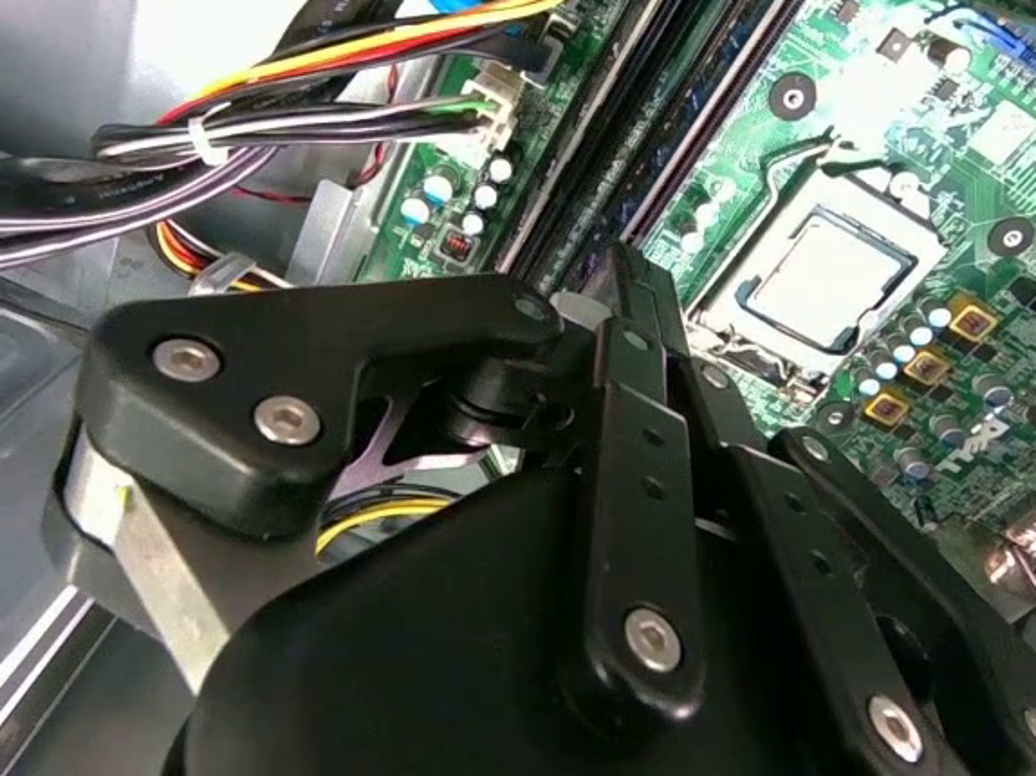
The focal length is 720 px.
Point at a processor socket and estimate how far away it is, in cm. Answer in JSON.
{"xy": [836, 257], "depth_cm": 19.8}
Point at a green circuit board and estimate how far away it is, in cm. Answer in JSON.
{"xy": [1000, 148], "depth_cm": 18.3}
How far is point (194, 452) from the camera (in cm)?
6.8
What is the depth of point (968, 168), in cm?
18.7
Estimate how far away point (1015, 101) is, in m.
0.177
